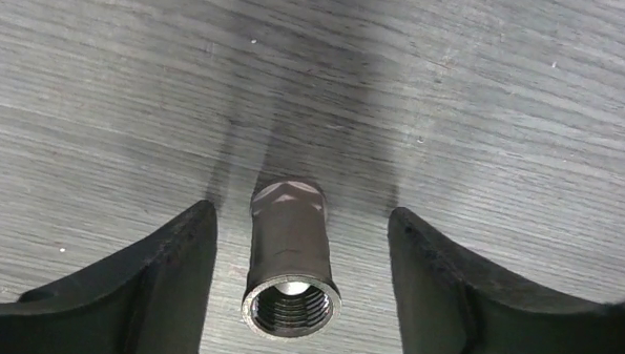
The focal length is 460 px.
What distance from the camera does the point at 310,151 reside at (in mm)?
140

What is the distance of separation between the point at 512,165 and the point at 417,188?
0.101 ft

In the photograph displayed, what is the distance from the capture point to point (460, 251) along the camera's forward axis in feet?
0.340

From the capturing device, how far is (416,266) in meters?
0.106

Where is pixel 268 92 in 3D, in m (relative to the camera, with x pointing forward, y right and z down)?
(0.129, -0.013, -0.024)

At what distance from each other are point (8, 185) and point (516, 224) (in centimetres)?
17.0

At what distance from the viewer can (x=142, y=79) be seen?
125mm

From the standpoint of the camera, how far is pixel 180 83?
126mm

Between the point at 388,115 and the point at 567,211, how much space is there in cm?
7.6

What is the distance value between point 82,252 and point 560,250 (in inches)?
6.81

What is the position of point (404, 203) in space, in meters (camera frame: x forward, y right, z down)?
(0.153, 0.031, 0.009)

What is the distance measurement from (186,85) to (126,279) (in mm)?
62

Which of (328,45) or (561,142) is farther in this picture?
(561,142)

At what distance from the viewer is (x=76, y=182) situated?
14.3 cm

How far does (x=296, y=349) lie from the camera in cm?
19.5

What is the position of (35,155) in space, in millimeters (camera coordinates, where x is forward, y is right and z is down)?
(137, -85, -6)

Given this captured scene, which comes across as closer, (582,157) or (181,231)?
(181,231)

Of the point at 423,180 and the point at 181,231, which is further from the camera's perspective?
the point at 423,180

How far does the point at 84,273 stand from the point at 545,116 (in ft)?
0.426

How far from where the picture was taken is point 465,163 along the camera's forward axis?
0.145m

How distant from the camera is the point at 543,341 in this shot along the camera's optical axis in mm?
51
